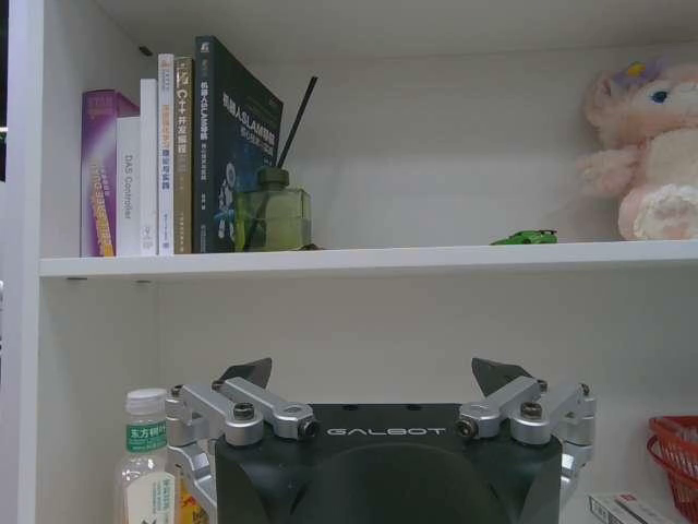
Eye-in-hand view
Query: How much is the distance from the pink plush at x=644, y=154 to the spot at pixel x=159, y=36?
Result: Approx. 26.5 inches.
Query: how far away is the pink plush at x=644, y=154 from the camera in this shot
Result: Approx. 21.3 inches.
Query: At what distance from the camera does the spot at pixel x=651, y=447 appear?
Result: Approx. 23.4 inches.
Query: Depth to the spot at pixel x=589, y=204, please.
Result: Approx. 25.0 inches.
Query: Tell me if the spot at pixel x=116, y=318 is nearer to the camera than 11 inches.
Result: No.
